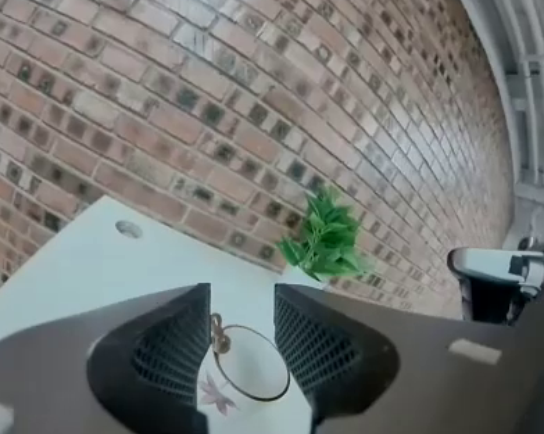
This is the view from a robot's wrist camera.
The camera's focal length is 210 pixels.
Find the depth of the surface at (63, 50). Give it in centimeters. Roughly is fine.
about 23 centimeters

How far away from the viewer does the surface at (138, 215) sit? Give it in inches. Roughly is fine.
about 17 inches

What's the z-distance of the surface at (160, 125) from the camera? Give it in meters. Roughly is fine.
about 0.38 meters

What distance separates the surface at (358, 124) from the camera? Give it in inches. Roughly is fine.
about 22 inches

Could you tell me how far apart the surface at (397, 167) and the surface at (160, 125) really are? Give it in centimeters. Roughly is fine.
about 76 centimeters

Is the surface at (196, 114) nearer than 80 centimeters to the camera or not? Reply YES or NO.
YES

